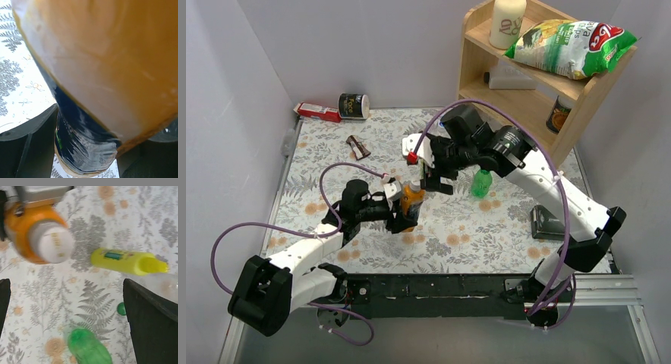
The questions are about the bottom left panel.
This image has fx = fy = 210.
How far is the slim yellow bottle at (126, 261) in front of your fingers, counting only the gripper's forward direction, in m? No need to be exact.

Roughly 0.13 meters

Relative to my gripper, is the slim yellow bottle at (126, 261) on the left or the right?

Right

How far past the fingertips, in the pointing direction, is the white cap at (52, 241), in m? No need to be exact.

Roughly 0.03 meters

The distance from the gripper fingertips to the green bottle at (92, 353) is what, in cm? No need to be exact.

Roughly 28 centimeters

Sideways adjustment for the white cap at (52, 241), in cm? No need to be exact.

Left by 1 centimeter

